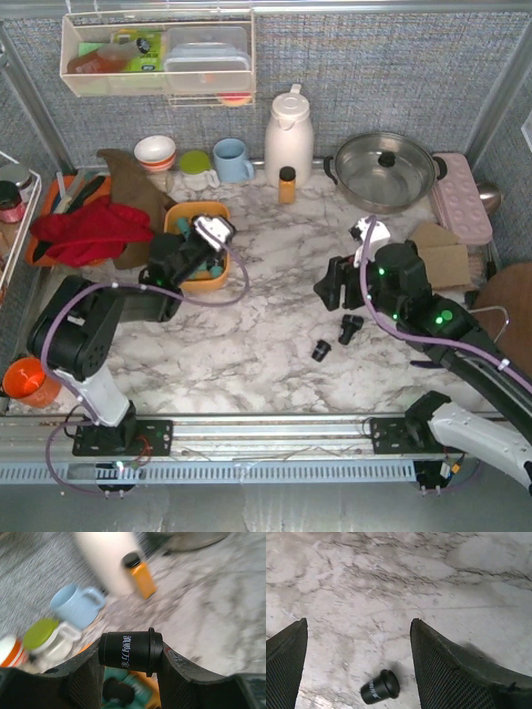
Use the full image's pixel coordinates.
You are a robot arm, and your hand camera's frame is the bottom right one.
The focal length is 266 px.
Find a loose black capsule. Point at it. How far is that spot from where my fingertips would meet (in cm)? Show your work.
Where the fingertips would meet: pixel (352, 627), depth: about 14.9 cm
Loose black capsule: pixel (380, 687), depth: about 31.0 cm
Forward = object depth - fingertip depth = 31.0 - 14.9 = 16.1 cm
Right of the fingertips: about 2.7 cm
Down from the fingertips: about 9.0 cm
Straight-line distance = sqrt(forward^2 + right^2 + down^2) = sqrt(16.1^2 + 2.7^2 + 9.0^2) = 18.6 cm
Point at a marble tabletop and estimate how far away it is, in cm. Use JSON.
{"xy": [469, 534], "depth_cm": 34.8}
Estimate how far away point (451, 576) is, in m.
0.343
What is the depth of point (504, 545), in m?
0.333
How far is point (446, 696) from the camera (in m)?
0.085
